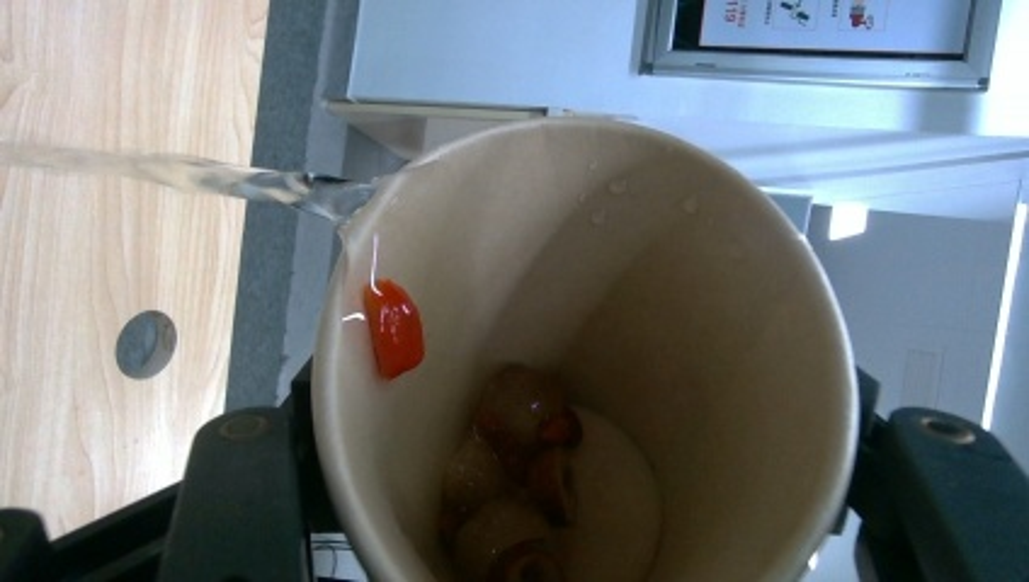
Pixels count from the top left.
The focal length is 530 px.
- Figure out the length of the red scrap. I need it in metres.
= 0.016
